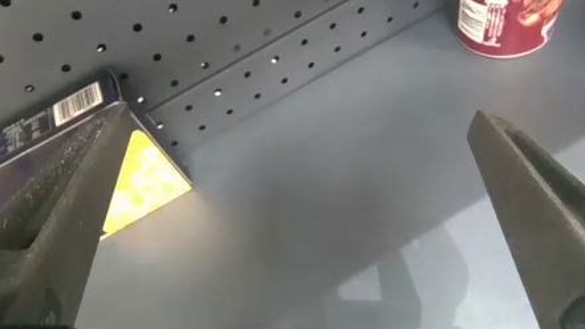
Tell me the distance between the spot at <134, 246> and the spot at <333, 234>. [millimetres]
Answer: About 144 millimetres
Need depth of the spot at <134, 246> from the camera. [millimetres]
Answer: About 314 millimetres
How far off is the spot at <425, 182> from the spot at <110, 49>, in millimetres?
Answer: About 218 millimetres
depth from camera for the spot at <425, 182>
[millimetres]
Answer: About 293 millimetres
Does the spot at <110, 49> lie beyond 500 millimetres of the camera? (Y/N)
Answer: N
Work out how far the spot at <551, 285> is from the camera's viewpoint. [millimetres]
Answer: About 92 millimetres
